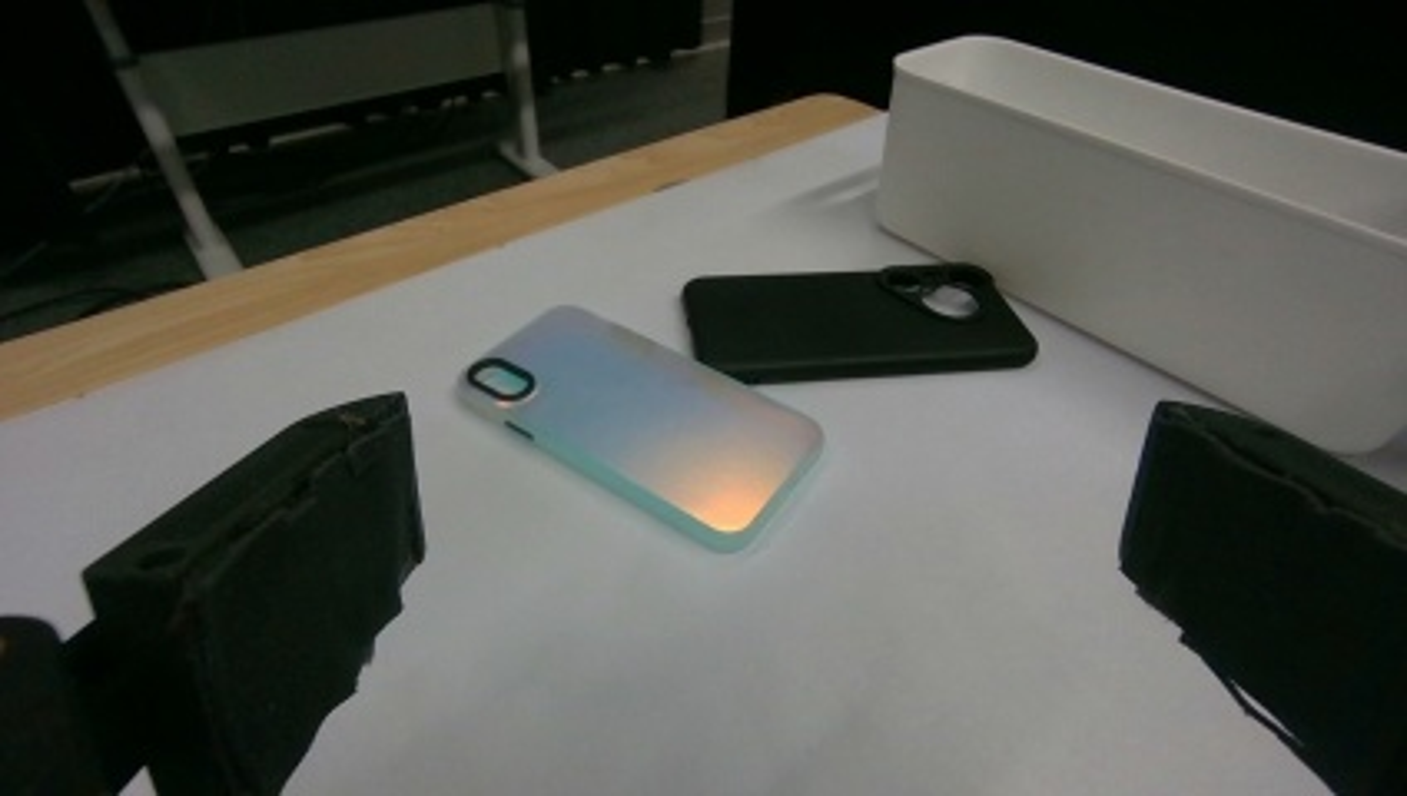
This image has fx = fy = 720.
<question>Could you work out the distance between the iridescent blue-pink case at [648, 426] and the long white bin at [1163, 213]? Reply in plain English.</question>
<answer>Looks like 23.7 cm.</answer>
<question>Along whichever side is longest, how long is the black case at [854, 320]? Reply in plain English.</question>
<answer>It measures roughly 16.3 cm.</answer>
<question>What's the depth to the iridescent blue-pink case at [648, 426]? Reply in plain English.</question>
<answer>Estimated at 29.0 cm.</answer>
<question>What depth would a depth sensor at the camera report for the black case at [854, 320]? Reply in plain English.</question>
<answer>34.8 cm from the camera.</answer>
